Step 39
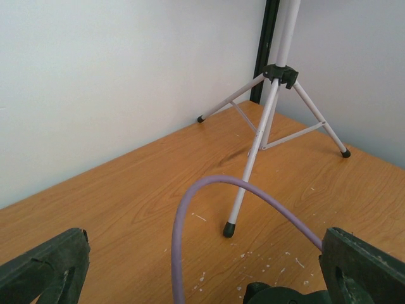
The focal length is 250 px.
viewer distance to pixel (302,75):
772 mm.
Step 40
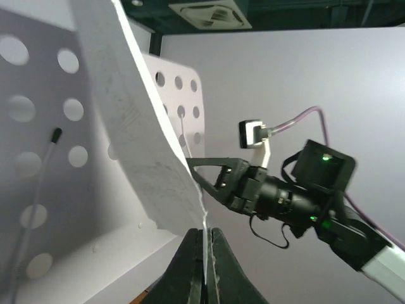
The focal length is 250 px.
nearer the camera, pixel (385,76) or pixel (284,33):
Pixel (385,76).
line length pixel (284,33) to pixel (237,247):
645 mm.
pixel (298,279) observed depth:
701 mm.
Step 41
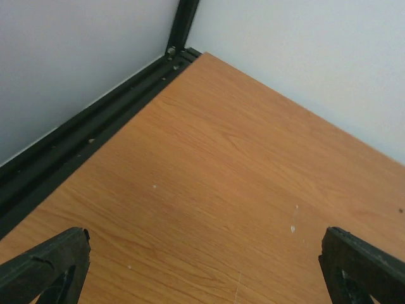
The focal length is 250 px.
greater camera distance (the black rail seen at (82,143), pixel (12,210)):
The black rail seen at (82,143).
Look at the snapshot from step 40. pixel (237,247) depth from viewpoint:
782 mm.
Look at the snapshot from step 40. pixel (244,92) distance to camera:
732 mm.
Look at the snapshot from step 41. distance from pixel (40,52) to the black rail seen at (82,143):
94 mm.
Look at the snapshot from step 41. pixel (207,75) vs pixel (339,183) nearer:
Pixel (339,183).
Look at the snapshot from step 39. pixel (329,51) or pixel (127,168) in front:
Pixel (127,168).
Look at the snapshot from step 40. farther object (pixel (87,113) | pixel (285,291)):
Pixel (285,291).
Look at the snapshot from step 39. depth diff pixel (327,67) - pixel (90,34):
253 mm.
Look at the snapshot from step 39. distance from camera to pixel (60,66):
444 mm.
